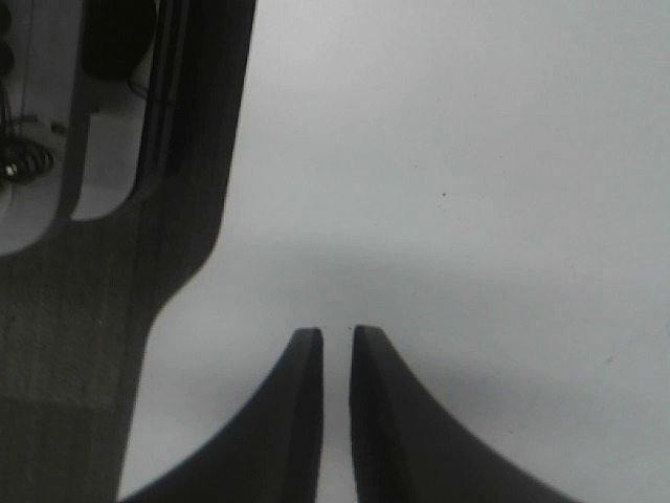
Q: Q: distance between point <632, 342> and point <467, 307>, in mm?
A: It's about 83 mm.
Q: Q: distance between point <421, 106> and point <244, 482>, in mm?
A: It's about 201 mm.
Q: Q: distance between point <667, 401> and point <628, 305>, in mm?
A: It's about 56 mm.
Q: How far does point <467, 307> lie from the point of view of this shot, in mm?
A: The camera is 253 mm from point <467, 307>.
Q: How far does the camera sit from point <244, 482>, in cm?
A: 6.3 cm.
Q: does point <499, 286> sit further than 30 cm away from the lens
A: No
